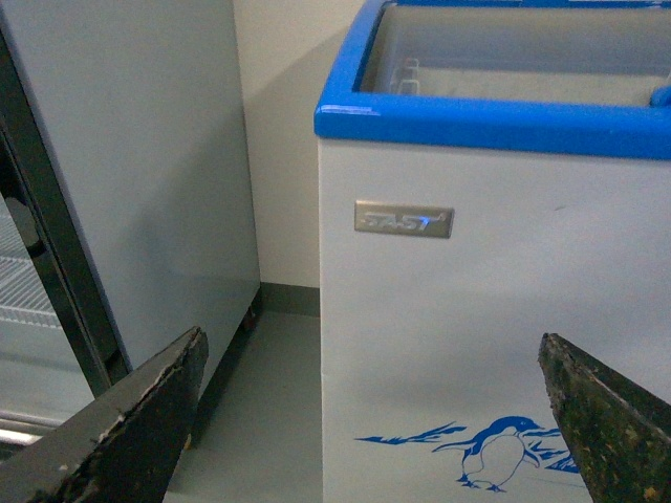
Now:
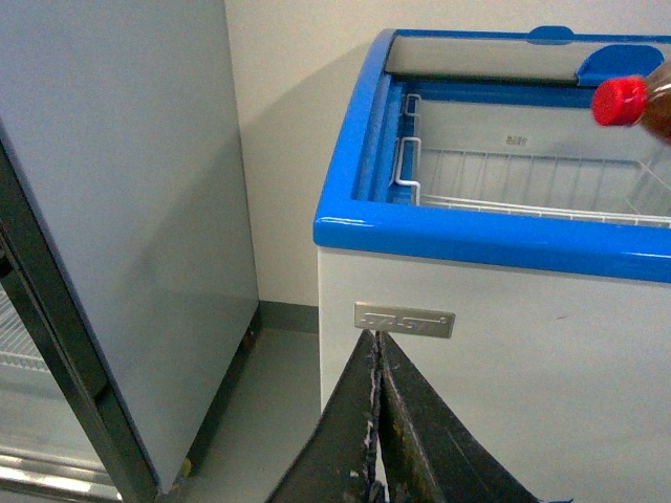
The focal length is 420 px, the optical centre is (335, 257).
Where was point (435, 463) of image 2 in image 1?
on the gripper
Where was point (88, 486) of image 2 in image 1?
hidden
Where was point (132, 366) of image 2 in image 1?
[139, 329]
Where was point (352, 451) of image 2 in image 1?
on the gripper
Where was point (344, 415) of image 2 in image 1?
on the gripper
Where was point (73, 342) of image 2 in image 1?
[85, 298]
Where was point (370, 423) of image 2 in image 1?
on the gripper
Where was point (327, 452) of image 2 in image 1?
on the gripper
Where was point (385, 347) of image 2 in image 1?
on the gripper
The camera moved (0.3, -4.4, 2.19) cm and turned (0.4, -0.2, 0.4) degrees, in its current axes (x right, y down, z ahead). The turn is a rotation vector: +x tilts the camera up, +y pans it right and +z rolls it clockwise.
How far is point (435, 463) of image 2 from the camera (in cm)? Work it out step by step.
Same point in image 1: it moves with the camera, so can't triangulate
Depth ≈ 6.2 cm
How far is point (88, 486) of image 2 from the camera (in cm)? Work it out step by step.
Same point in image 1: hidden, so can't triangulate
Depth ≈ 71.7 cm
